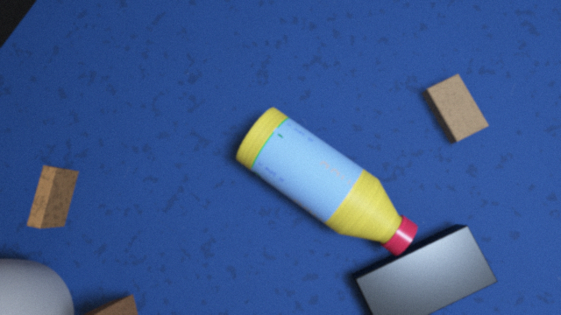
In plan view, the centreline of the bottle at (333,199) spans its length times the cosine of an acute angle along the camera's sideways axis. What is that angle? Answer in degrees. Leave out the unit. 36
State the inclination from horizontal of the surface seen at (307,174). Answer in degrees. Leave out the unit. 11
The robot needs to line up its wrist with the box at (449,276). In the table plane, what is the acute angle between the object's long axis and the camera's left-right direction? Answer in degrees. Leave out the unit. 25
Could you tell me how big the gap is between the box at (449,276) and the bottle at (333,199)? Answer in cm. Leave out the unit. 0.5
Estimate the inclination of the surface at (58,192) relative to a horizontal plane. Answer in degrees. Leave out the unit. 90
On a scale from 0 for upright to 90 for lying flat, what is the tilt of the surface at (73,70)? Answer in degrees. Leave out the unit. 90
